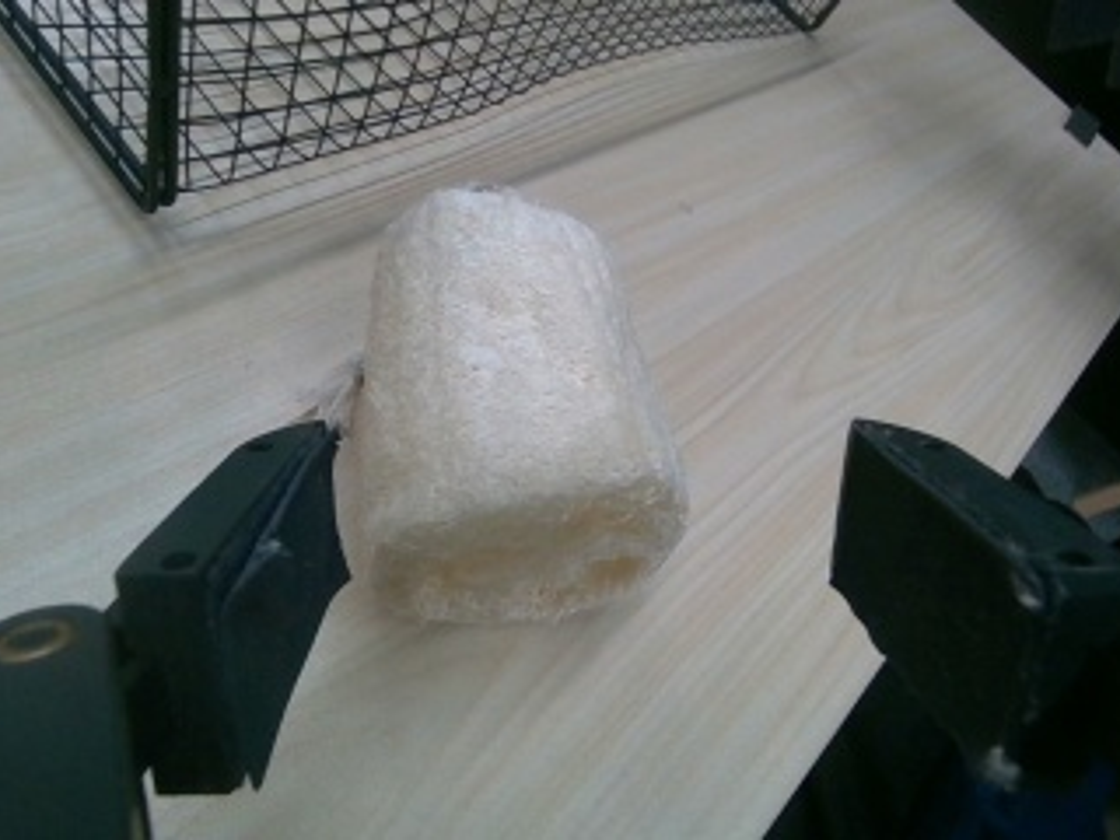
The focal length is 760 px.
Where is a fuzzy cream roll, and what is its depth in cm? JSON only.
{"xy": [523, 505], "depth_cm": 12.4}
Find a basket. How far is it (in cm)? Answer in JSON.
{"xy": [211, 92], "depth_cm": 22.1}
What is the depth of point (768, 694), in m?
0.195
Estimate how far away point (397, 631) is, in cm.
16.7
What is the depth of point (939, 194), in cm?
37.1
